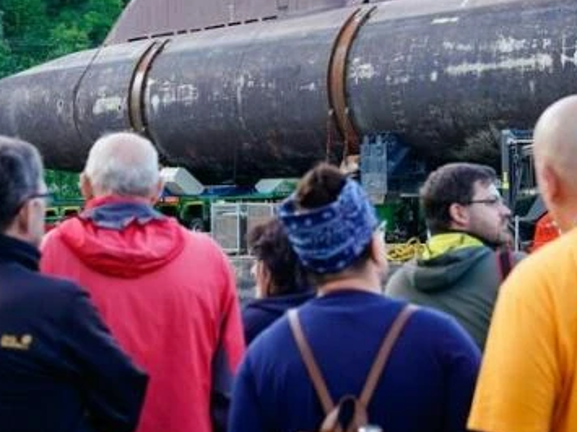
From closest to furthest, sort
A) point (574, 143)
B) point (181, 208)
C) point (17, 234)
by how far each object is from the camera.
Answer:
point (574, 143) → point (17, 234) → point (181, 208)

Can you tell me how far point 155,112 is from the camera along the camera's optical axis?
24512 millimetres

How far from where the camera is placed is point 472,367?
3.70 m

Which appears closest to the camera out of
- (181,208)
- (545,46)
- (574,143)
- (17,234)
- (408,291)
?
(574,143)

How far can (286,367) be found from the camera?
3690 millimetres

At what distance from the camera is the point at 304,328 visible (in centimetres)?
372

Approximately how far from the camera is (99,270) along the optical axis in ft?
15.5

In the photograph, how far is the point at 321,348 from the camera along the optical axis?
12.1 feet

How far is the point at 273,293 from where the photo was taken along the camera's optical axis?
4.86m

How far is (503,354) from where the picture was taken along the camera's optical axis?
3.39 metres

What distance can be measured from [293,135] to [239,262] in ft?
7.16

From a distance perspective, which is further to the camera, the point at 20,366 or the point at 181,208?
the point at 181,208

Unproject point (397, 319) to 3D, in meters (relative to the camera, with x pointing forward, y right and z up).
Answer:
(3.70, 0.29, -0.28)

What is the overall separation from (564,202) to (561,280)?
0.99ft

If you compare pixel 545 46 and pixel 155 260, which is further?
pixel 545 46

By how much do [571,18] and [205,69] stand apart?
7.91 m

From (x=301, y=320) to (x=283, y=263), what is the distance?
1082 mm

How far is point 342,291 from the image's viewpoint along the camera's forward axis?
3813 millimetres

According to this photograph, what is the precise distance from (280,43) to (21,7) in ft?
184

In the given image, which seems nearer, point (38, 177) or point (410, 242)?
point (38, 177)

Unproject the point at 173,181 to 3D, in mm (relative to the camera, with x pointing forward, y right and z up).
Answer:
(22954, -1896, 581)

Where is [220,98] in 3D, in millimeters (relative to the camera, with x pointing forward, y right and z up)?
(22642, -1114, 1929)

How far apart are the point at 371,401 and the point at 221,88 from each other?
19.2m
